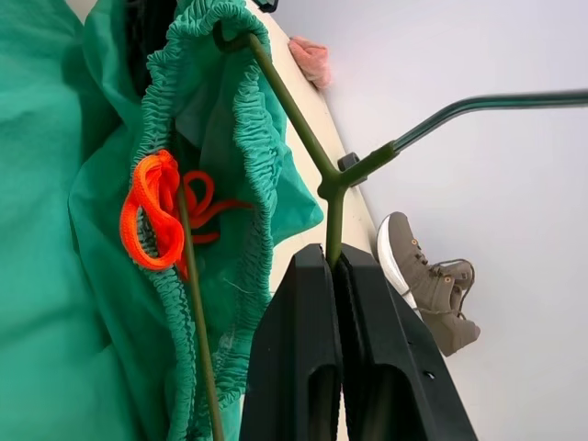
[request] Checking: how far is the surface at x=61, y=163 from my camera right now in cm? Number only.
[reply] 16.5
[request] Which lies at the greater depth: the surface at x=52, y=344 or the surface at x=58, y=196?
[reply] surface at x=58, y=196
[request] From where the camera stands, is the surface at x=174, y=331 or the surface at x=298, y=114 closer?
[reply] surface at x=298, y=114
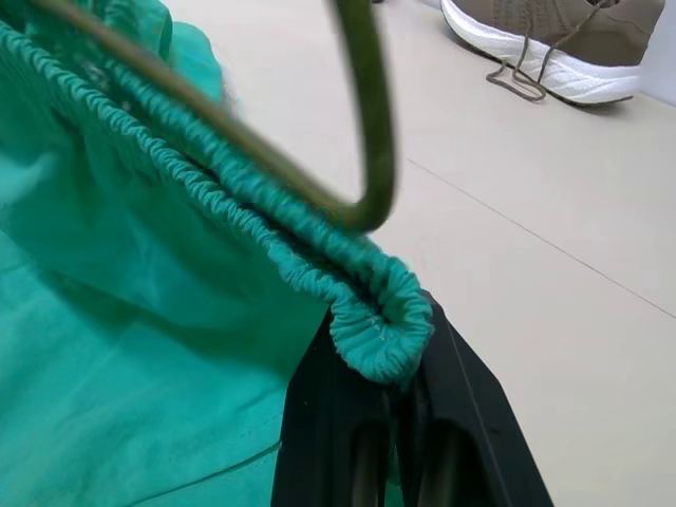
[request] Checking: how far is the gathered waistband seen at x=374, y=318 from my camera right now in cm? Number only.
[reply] 6.6
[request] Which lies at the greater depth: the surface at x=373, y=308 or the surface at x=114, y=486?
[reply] surface at x=114, y=486
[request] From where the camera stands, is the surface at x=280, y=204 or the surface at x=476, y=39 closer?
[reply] surface at x=280, y=204
